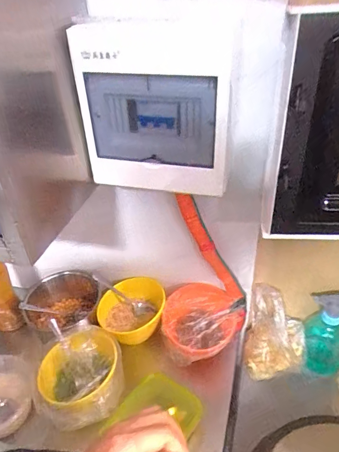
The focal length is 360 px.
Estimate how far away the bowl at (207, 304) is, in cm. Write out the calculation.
Opposite edges: (192, 282), (192, 362)
Real span ≈ 15.9 cm
Span in the image = 362 − 282 = 80 px
Depth = focal length × real span / span in the image = 360 × 15.9 / 80 = 71.5 cm
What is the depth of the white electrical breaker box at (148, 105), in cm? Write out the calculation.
Opposite edges: (148, 20), (148, 189)
Real span ≈ 22.4 cm
Span in the image = 189 − 20 = 169 px
Depth = focal length × real span / span in the image = 360 × 22.4 / 169 = 47.7 cm
